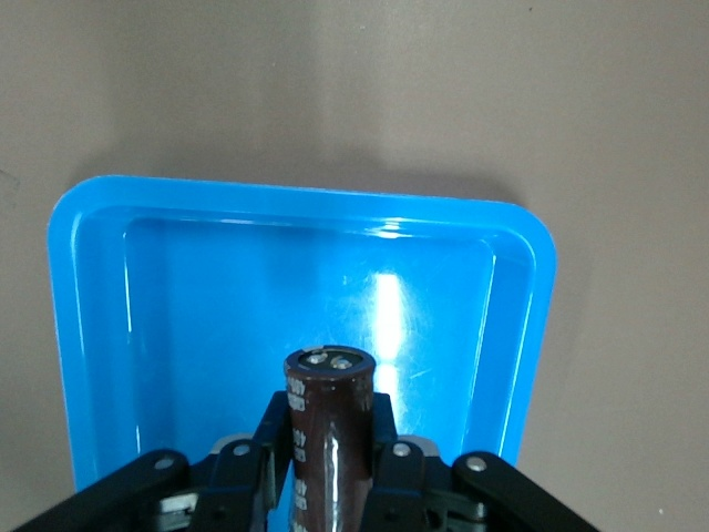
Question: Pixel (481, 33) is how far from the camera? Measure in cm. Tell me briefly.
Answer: Along the camera's viewing axis, pixel (481, 33) is 22.7 cm out.

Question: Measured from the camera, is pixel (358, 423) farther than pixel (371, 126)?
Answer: No

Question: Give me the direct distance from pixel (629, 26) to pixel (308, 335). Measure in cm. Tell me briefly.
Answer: The distance separating pixel (629, 26) and pixel (308, 335) is roughly 24.9 cm.

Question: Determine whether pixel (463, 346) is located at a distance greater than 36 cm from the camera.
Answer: No

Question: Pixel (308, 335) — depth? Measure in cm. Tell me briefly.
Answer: From where the picture was taken, pixel (308, 335) is about 26.2 cm away.

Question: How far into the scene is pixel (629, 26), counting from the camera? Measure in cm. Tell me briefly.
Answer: The z-distance from the camera to pixel (629, 26) is 23.1 cm.

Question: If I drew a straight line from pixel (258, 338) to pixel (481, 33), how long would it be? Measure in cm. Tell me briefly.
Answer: The real-world distance between pixel (258, 338) and pixel (481, 33) is approximately 21.2 cm.

